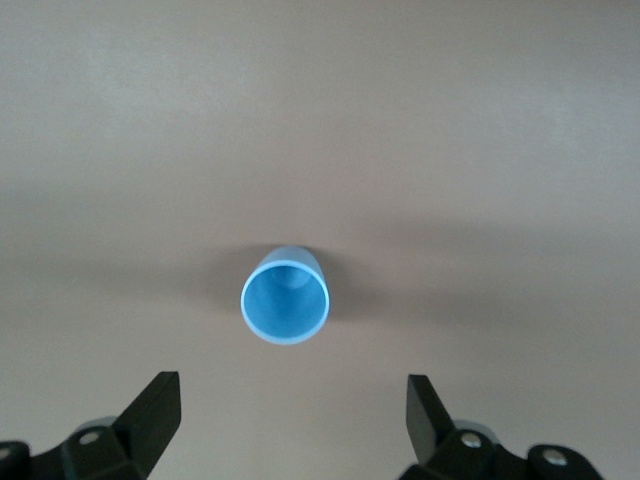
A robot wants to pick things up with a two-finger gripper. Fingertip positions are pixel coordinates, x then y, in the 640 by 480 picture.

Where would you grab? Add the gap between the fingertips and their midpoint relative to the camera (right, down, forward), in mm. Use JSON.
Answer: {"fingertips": [[241, 281], [333, 301]], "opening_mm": 90, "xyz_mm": [-33, 48, 371]}

